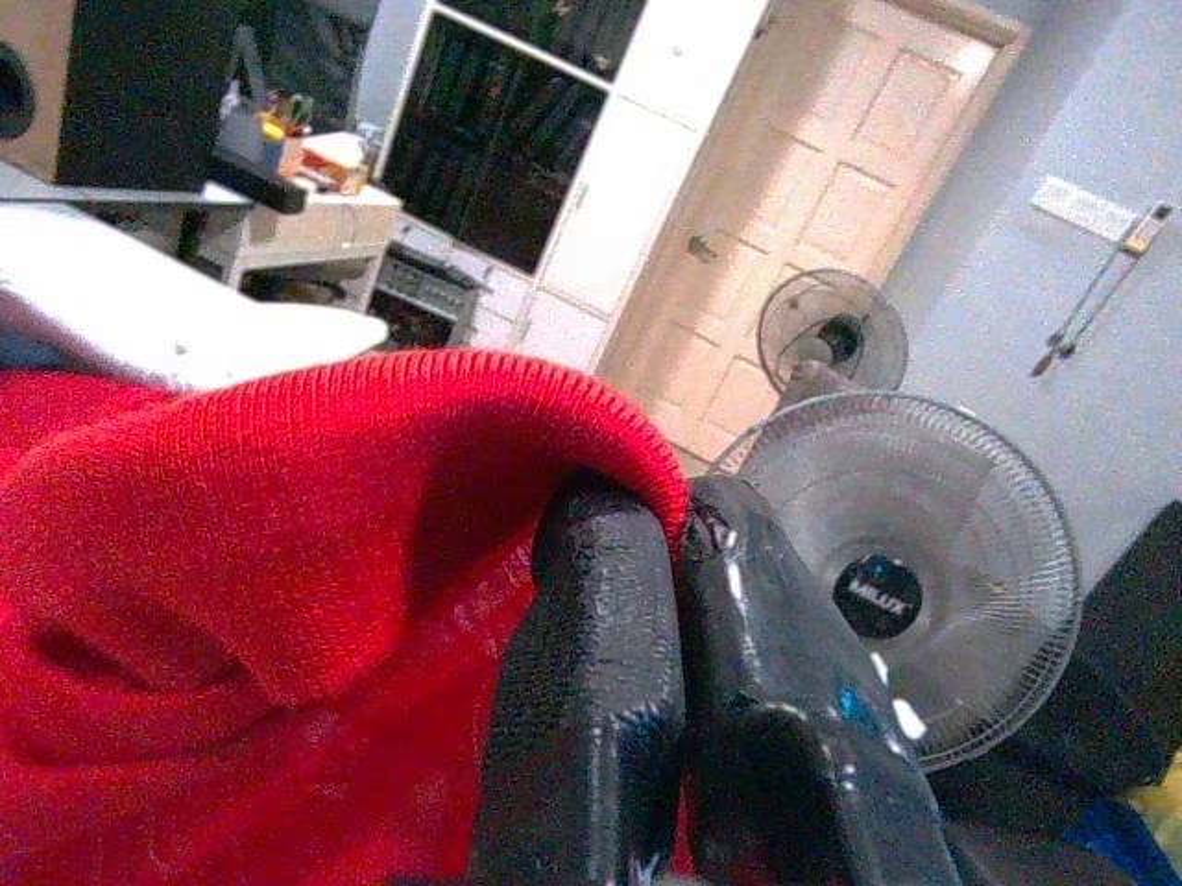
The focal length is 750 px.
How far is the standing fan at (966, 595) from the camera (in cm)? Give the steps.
Real span ≈ 37.2 cm
Edge pixels: (842, 396), (1036, 708)
Apparent span = √((1036 − 842)² + (708 − 396)²) = 367 px
Distance from the camera = focal length × real span ÷ apparent span = 750 × 37.2 ÷ 367 = 76.0 cm
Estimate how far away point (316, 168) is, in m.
1.397
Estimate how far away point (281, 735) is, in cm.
10.4
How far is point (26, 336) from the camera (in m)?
0.433
